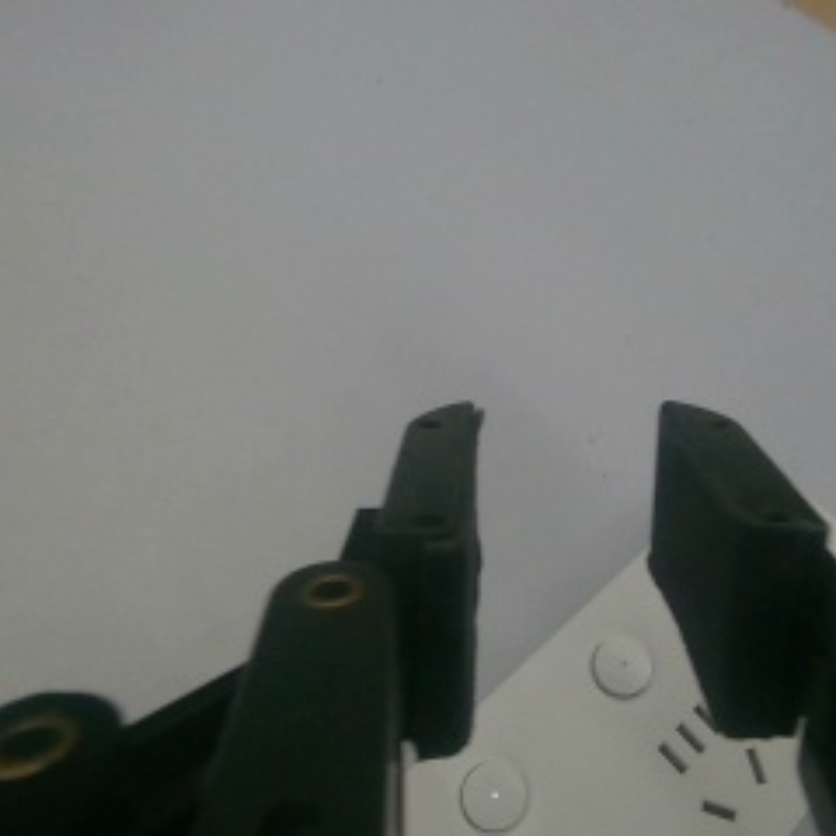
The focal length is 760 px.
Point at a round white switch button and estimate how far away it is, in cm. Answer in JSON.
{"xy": [496, 792], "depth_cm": 16.5}
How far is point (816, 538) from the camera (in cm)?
7.3
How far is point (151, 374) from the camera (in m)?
0.249
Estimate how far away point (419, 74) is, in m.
0.338
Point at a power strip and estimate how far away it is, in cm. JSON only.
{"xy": [597, 757], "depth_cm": 17.2}
